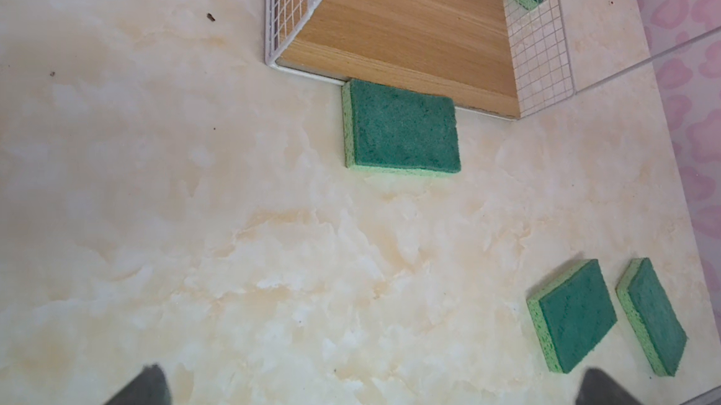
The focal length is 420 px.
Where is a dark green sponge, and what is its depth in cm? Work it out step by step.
Pixel: (399, 124)
Edge pixels: (397, 171), (405, 90)
Size in the image = √((405 − 397)² + (171 − 90)²) = 81 px
Real size ≈ 7.3 cm
Distance = focal length × real size / size in the image = 420 × 7.3 / 81 = 37.9 cm
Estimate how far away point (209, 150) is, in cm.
29.1
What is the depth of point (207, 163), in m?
0.288
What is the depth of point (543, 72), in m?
0.552
